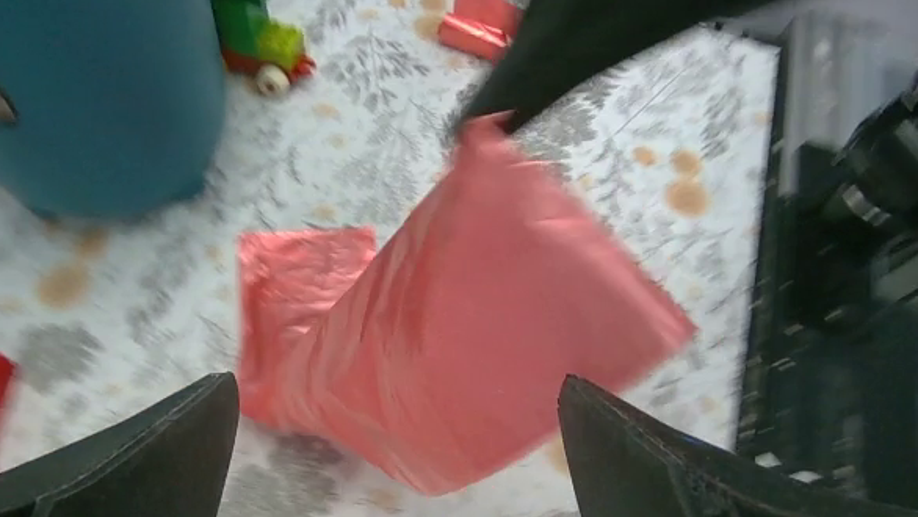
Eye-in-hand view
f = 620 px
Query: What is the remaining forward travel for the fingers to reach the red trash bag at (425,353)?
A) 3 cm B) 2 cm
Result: A) 3 cm
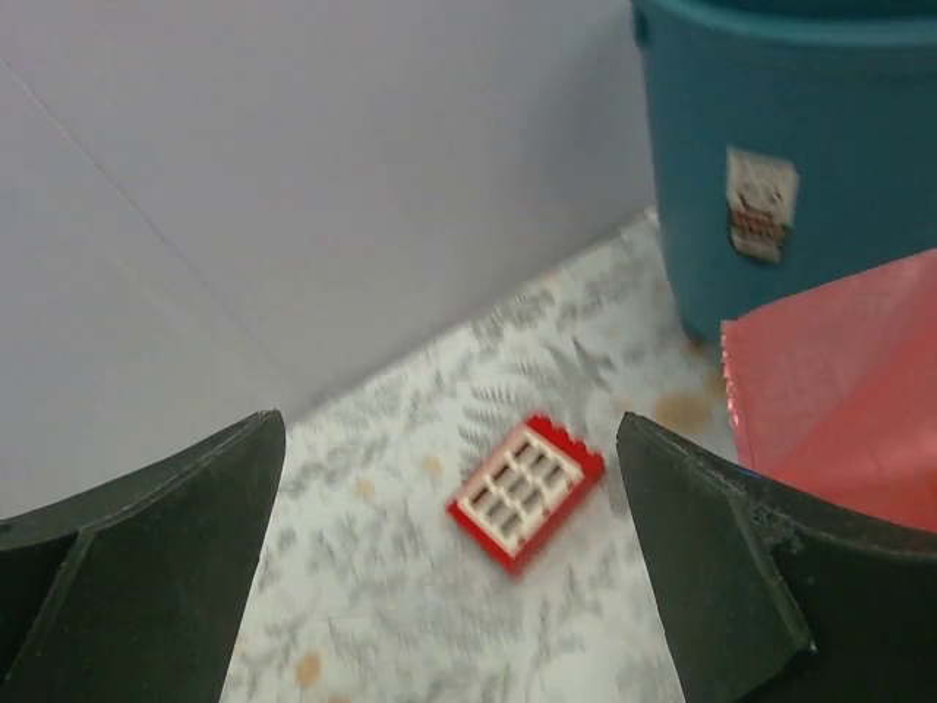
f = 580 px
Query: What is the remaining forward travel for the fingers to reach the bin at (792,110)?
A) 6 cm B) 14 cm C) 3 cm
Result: B) 14 cm
